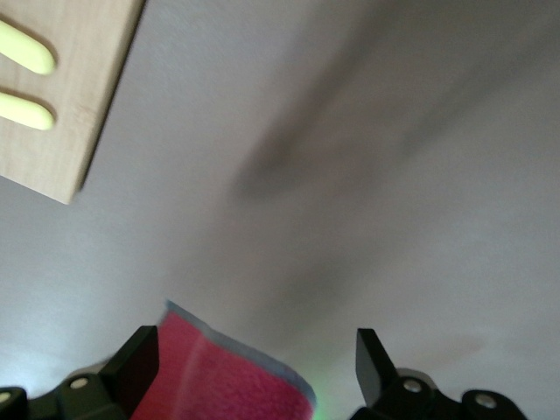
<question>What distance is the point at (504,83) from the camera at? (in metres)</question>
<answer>0.226 metres</answer>
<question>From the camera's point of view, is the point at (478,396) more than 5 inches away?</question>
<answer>no</answer>
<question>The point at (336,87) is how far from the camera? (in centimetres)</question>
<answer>23.7 centimetres</answer>
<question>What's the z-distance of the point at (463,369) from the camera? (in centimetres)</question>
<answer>50.1 centimetres</answer>
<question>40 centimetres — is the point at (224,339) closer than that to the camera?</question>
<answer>yes</answer>
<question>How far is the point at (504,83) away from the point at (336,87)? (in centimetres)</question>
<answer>11.3 centimetres</answer>
